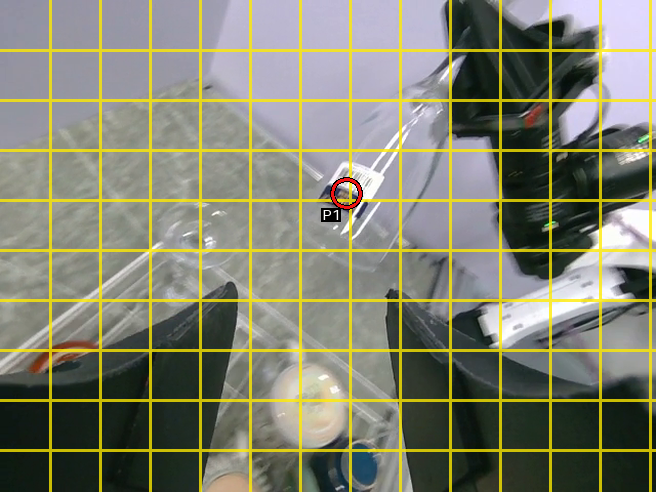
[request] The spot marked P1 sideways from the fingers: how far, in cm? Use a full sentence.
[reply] The left/right displacement of the spot marked P1 relative to the tool tip is 1.5 cm right.
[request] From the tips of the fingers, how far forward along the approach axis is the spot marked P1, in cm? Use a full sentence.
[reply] The along-axis distance from the fingertips to the spot marked P1 works out to 6.6 cm.
